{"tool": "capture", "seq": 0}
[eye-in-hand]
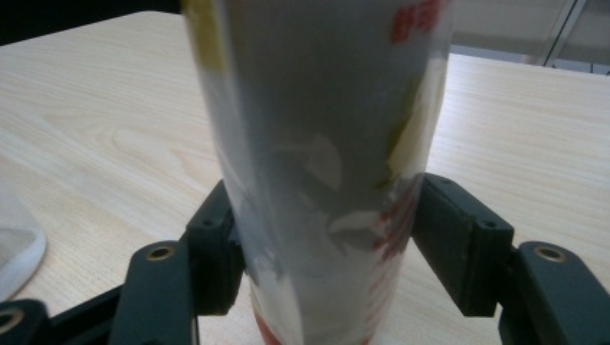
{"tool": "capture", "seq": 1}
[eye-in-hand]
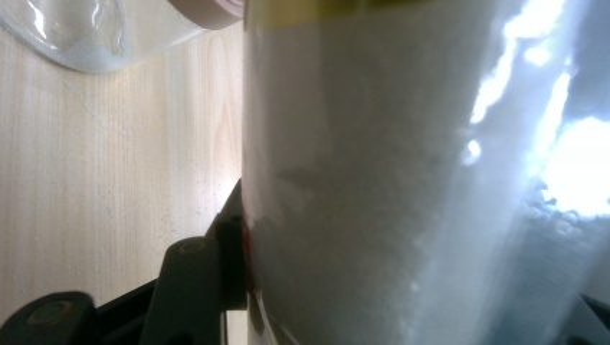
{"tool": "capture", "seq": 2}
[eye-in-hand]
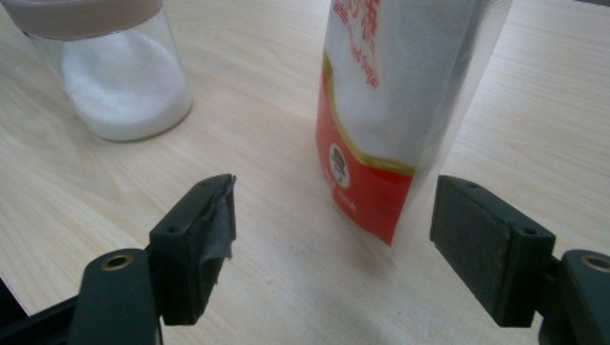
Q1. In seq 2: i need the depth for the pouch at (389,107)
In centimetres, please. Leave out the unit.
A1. 10.1

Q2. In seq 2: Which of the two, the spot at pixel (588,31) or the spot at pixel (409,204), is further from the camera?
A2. spot at pixel (588,31)

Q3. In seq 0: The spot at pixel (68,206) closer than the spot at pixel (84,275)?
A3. no

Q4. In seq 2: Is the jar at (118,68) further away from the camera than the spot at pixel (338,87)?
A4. yes

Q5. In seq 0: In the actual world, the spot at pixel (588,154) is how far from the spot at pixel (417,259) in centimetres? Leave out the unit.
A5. 17.7

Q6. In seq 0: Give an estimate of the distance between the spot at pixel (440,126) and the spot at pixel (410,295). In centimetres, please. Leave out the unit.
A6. 16.4

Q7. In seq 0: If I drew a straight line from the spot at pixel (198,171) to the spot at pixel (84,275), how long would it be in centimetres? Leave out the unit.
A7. 9.3

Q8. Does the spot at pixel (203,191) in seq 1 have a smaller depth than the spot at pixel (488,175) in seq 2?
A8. no

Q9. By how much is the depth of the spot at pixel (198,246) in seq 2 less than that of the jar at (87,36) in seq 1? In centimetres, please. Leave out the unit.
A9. 9.8

